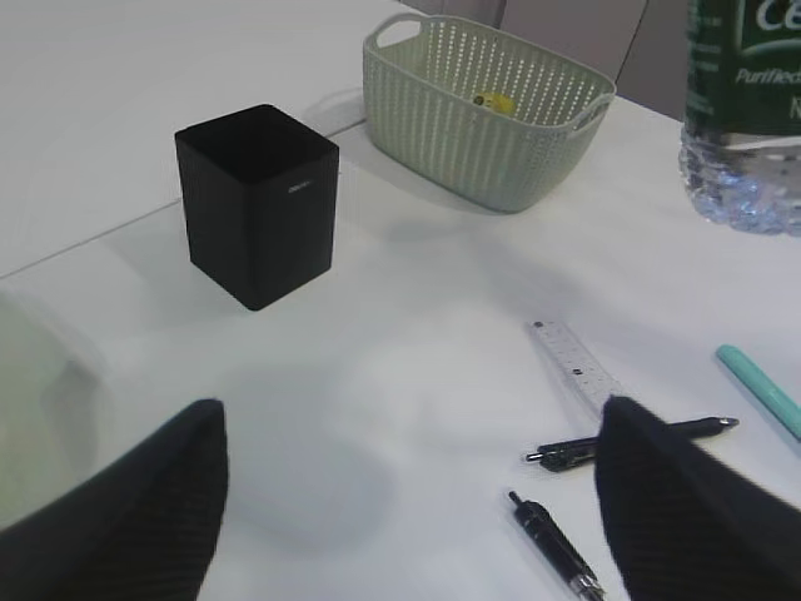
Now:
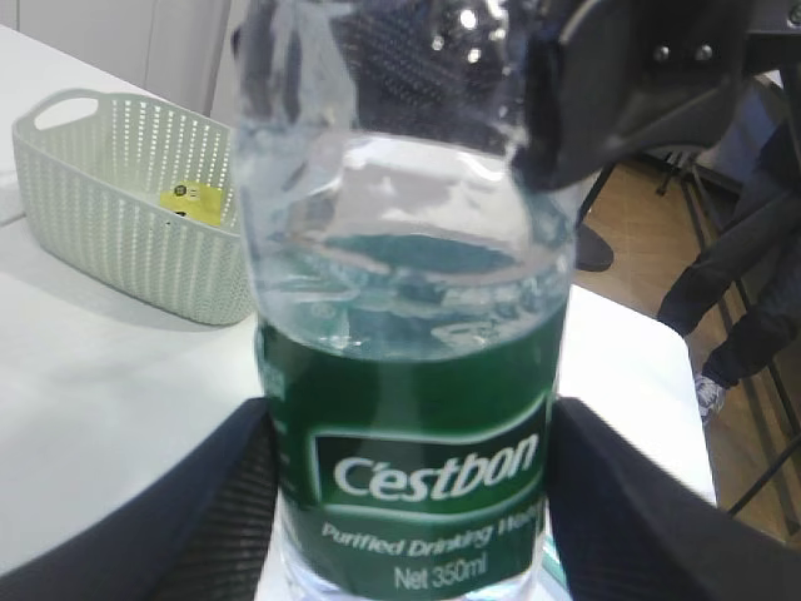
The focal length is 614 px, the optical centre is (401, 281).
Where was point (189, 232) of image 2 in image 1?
[490, 124]
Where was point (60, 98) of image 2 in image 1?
[394, 21]
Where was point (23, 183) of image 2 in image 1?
[367, 89]
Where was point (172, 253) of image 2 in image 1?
[475, 143]
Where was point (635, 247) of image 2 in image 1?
out of view
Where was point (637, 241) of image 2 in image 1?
out of view
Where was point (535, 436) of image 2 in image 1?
out of view
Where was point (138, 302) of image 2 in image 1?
[442, 189]
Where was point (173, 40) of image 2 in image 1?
out of view
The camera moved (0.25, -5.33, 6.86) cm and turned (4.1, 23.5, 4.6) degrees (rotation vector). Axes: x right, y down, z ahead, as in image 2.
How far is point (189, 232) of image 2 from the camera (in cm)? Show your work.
Same point in image 1: (490, 124)
Lens distortion: small
With the camera's turn undone = (490, 124) rotated by (-4.1, -23.5, -4.6) degrees = (223, 170)
Disparity in y = 170 − 232 = -62 px
Pixels from centre = 170 − 281 = -111 px
Depth = (focal length × move down − pixels from centre × move ahead) / disparity = (614 × (-5.33) − (-111) × 6.86) / (-62) = (-3272.62 − (-761.46)) / (-62) = -2511.16 / (-62) = 40.5 cm
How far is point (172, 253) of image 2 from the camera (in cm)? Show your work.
Same point in image 1: (475, 143)
Lens distortion: small
With the camera's turn undone = (475, 143) rotated by (-4.1, -23.5, -4.6) degrees = (208, 189)
Disparity in y = 189 − 253 = -64 px
Pixels from centre = 189 − 281 = -92 px
Depth = (focal length × move down − pixels from centre × move ahead) / disparity = (614 × (-5.33) − (-92) × 6.86) / (-64) = (-3272.62 − (-631.12)) / (-64) = -2641.5 / (-64) = 41.3 cm
